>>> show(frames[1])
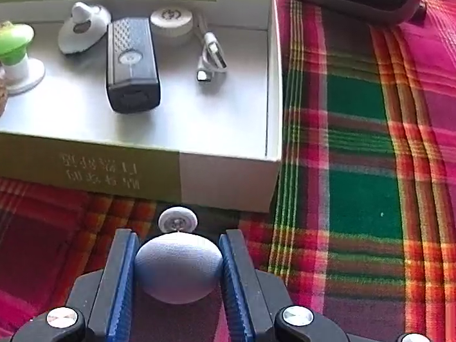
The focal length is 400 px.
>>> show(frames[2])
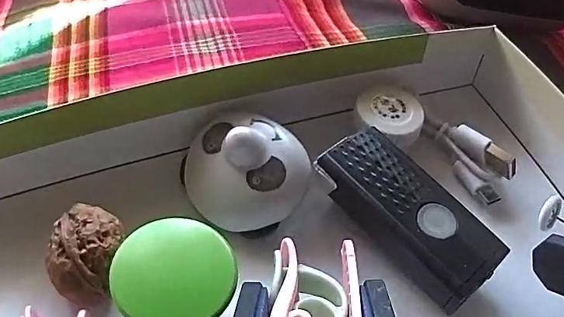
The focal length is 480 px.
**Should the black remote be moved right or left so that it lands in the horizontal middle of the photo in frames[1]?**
right

